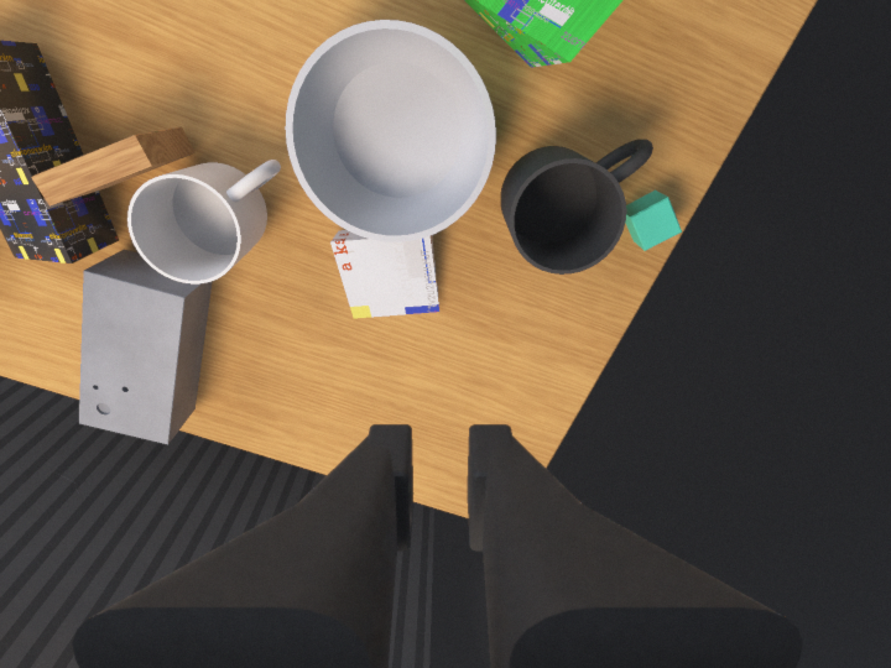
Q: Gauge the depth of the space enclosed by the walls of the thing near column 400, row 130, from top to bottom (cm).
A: 5.3
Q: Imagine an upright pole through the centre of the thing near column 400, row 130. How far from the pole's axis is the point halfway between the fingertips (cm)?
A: 4.8
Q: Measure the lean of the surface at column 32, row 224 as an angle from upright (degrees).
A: 56
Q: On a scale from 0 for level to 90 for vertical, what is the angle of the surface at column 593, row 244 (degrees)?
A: 90
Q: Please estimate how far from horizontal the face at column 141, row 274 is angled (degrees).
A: 90
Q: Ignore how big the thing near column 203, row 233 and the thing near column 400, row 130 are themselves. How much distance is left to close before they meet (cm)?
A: 1.6
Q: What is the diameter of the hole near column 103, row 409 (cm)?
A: 1.2
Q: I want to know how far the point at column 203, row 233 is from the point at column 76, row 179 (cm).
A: 9.9
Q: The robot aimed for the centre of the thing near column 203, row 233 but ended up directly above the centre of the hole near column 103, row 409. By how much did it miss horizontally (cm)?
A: 18.8
